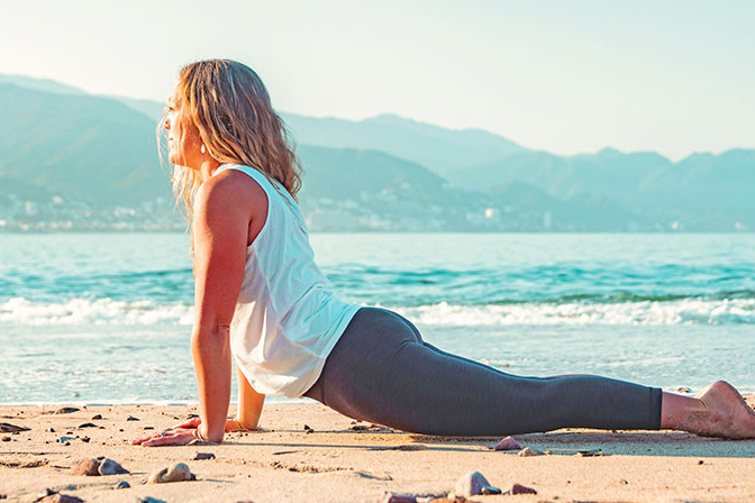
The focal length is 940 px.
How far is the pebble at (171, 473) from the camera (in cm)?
301.4
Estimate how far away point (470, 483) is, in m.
2.818
